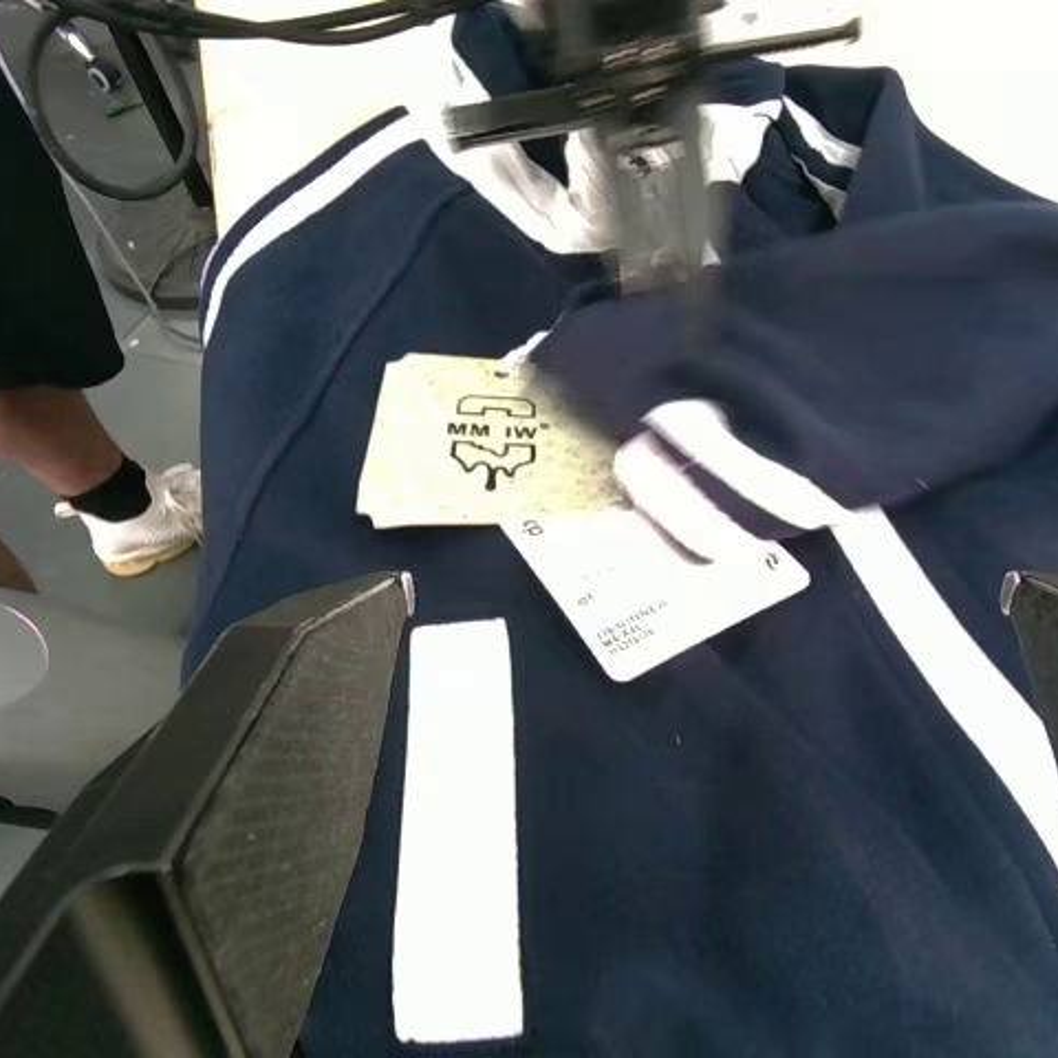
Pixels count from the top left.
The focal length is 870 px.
Input: Suppose a laser rangefinder on the camera measures both. Which reflection returns sooner, the white tag at 457,968 or the printed tag at 470,446?
Output: the white tag
Input: If they were exactly equal in size, which would fill less of the frame: the printed tag at 470,446 or the white tag at 457,968?
Output: the printed tag
